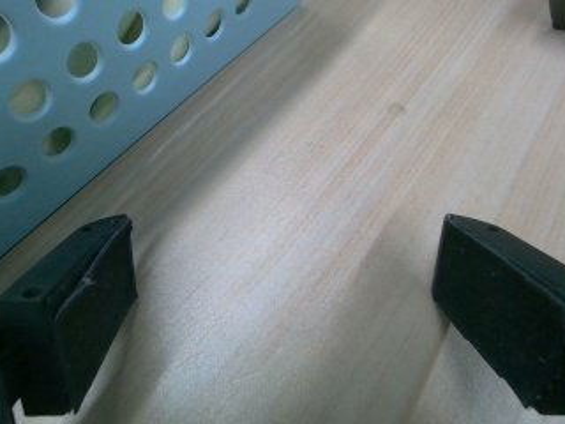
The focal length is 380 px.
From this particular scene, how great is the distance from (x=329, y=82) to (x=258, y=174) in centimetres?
4.9

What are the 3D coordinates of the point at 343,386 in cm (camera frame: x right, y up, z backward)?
(1.4, -4.1, -9.3)

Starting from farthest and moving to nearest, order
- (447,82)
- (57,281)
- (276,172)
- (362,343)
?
1. (447,82)
2. (276,172)
3. (362,343)
4. (57,281)

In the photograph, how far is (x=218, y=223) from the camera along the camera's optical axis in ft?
0.361

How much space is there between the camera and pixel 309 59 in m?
0.147

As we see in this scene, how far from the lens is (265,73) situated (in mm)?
141

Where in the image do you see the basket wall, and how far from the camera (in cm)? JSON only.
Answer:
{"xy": [6, 133], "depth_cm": 7.8}

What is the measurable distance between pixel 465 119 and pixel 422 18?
0.181 ft

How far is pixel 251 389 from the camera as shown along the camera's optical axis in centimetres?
9.0

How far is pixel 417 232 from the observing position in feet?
0.379

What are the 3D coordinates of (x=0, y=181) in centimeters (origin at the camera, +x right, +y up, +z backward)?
(-6.7, 0.7, -8.5)

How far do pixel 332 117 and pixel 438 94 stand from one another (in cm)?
4.2

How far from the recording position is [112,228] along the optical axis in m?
0.078

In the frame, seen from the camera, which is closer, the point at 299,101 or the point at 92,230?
the point at 92,230

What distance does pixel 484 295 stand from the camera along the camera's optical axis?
8.0cm

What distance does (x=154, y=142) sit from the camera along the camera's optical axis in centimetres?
12.2

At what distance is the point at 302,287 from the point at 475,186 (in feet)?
0.215

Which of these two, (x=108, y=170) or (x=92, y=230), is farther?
(x=108, y=170)
